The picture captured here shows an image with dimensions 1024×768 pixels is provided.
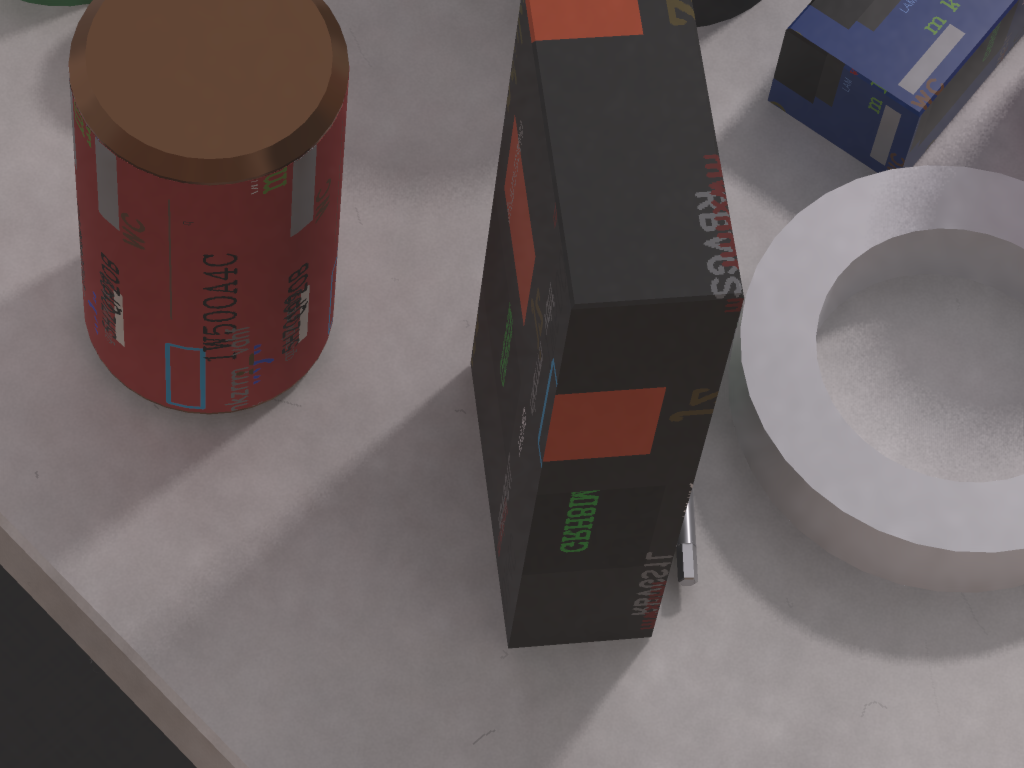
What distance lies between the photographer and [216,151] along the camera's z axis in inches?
31.26

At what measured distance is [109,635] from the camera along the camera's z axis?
86.8 centimetres

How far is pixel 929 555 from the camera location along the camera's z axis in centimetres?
87.4

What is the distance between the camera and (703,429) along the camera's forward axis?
77.7 cm

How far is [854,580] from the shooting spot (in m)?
0.89

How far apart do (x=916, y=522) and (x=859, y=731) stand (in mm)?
55

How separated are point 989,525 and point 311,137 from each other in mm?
206

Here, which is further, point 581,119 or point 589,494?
point 589,494

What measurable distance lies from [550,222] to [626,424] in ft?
0.18

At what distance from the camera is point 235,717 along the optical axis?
859mm

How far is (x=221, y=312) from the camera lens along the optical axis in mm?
848

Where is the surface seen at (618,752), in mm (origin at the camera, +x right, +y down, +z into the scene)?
(27, 93, 862)

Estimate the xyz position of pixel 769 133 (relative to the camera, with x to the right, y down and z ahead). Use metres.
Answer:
(0.072, -0.070, 0.955)

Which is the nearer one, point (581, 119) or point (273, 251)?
point (581, 119)

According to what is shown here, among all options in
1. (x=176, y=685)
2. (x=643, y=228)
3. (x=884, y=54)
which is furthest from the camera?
(x=884, y=54)

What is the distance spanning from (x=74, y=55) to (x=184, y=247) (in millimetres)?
53

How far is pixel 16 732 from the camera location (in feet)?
5.12
